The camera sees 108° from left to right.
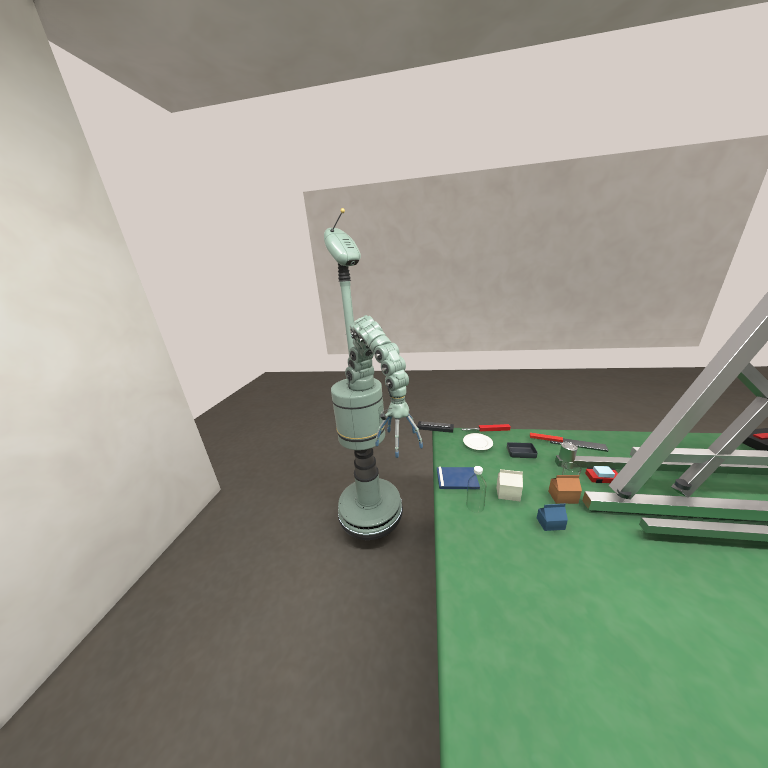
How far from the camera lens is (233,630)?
147.3 centimetres

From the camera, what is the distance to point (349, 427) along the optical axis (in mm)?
1524

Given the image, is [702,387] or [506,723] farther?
[702,387]

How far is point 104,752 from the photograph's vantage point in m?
1.116

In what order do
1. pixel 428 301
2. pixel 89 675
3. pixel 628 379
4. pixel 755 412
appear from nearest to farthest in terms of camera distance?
pixel 755 412 → pixel 89 675 → pixel 628 379 → pixel 428 301

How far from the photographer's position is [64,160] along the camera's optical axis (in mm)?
1413

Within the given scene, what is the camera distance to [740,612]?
2.520 feet

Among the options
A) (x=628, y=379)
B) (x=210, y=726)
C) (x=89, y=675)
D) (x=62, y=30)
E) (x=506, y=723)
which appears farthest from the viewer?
(x=628, y=379)

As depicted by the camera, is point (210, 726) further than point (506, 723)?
Yes

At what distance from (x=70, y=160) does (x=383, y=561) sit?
2.840 metres

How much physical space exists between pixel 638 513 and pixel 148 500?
268.0 centimetres

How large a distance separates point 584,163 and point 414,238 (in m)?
2.806

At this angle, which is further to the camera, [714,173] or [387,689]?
[714,173]

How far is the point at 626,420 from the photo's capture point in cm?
304.1

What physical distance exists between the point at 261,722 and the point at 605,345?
6.719 m

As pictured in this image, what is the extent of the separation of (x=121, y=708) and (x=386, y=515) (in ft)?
4.711

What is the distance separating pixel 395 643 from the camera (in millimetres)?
1376

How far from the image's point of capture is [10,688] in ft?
4.017

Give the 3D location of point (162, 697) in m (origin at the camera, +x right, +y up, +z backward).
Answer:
(-1.007, -1.425, -1.253)

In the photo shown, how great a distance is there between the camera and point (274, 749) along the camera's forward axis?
1.094m

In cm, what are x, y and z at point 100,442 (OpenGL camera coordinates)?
(-160.8, -33.2, -156.3)

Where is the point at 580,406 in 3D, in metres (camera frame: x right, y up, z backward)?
(2.414, -0.276, -3.385)

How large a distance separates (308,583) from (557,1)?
3.586m
